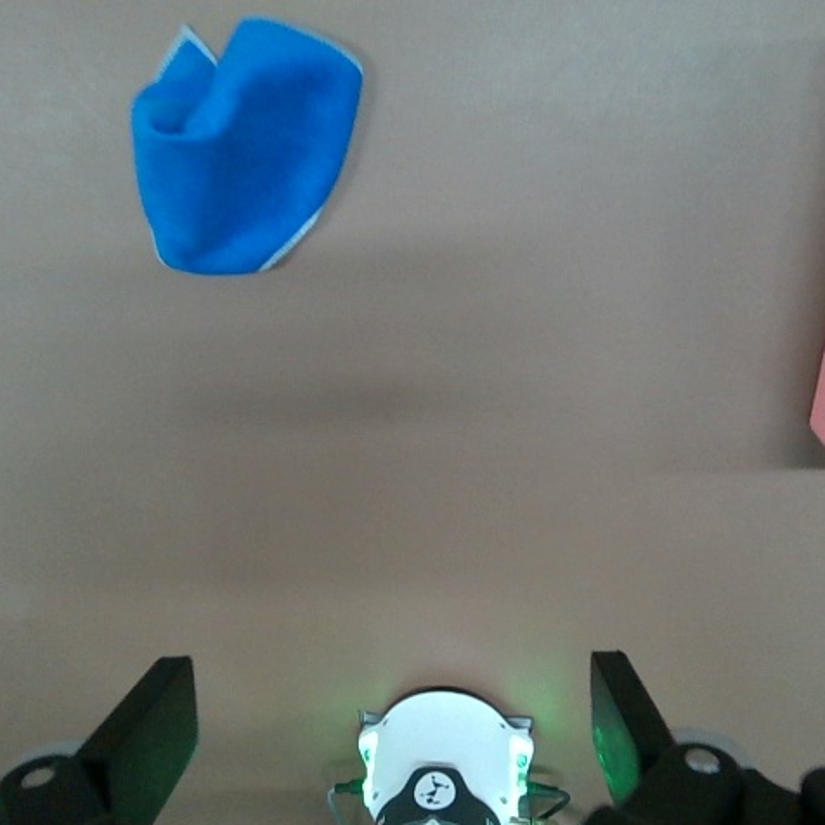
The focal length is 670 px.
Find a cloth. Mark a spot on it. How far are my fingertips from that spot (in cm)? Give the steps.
Where the fingertips would meet: pixel (396, 662), depth ≈ 16.4 cm
Cloth: pixel (246, 144), depth ≈ 46.8 cm
Forward = object depth − fingertip depth = 46.8 − 16.4 = 30.4 cm
Right of the fingertips ≈ -12.5 cm
Down from the fingertips ≈ -25.2 cm
Total distance = √(forward² + right² + down²) = √(30.4² + (-12.5)² + (-25.2)²) = 41.4 cm
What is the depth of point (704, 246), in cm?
52.1
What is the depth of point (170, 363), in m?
0.589
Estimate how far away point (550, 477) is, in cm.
60.4
